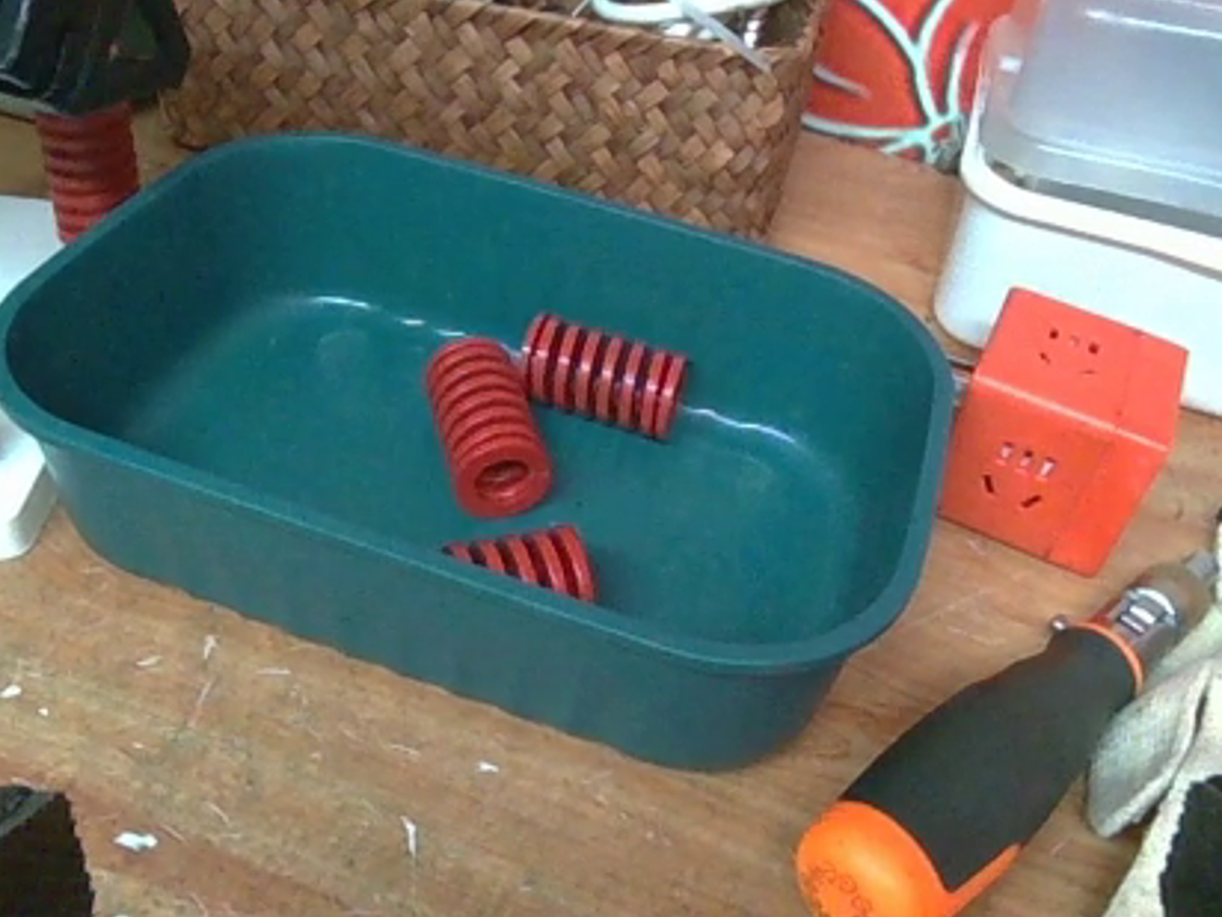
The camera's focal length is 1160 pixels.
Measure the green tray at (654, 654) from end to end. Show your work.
Physical size ≈ 24.3 cm
Endpoints: (39, 269), (918, 577)
Size in the image = √((918 - 39)² + (577 - 269)²) = 931 px
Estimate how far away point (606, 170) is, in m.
0.444
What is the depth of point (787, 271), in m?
0.360
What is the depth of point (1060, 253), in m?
0.406
